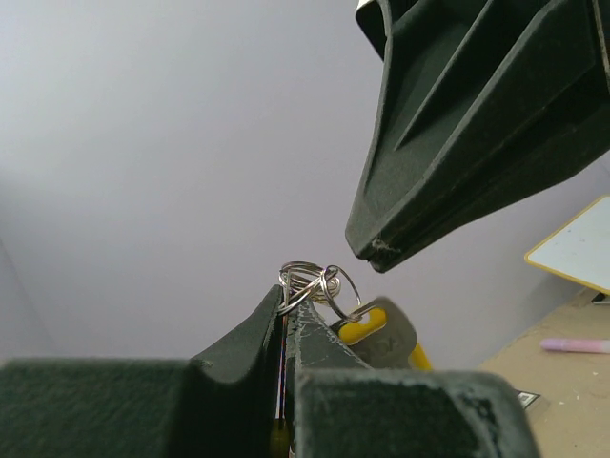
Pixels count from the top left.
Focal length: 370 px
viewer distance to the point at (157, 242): 714 mm
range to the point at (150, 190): 719 mm
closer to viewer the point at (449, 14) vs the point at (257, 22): the point at (449, 14)
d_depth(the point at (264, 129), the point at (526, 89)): 666 mm
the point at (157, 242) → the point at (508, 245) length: 732 mm
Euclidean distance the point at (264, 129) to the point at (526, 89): 703 mm
